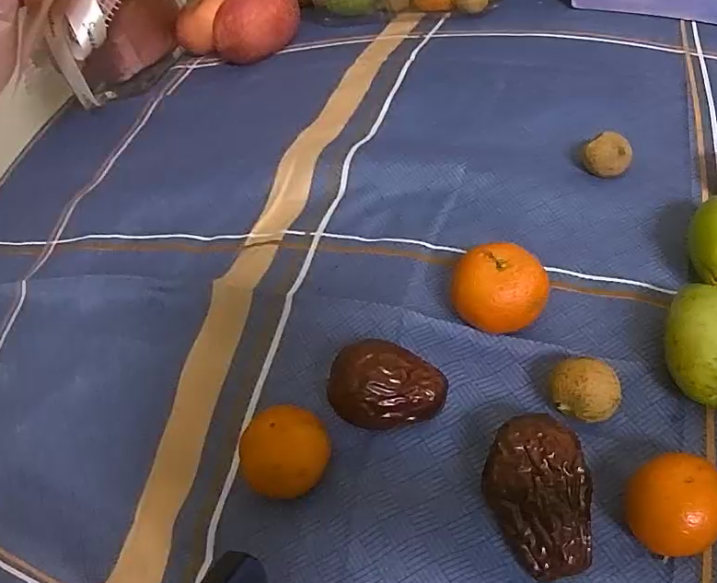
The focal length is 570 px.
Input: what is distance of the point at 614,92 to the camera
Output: 12.3 in.
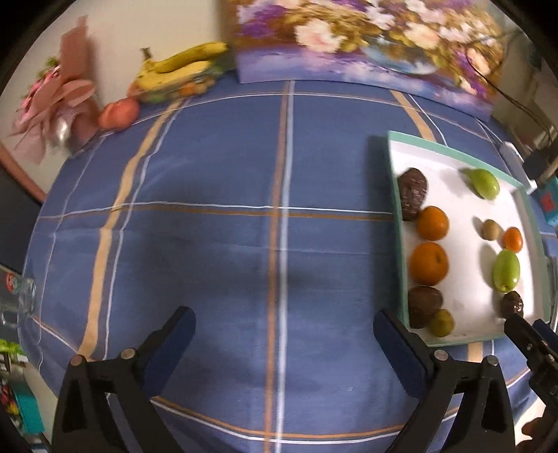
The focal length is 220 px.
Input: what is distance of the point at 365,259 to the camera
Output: 7.2 in.
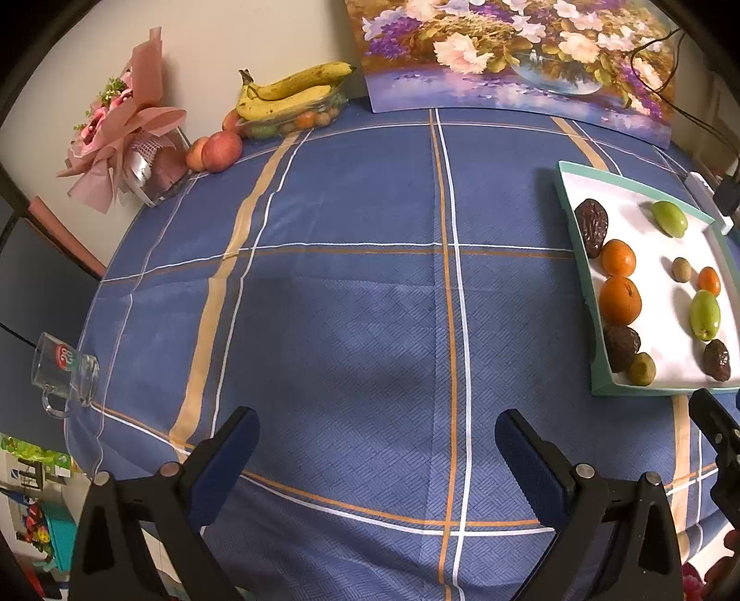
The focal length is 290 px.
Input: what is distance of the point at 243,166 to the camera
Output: 14.5 in.
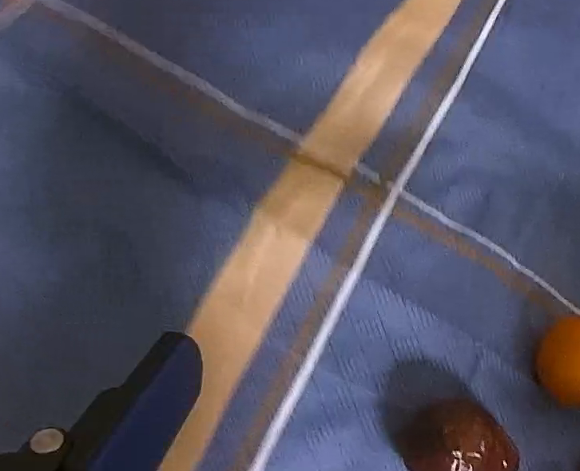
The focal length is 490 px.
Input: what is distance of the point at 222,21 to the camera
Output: 8.8 in.
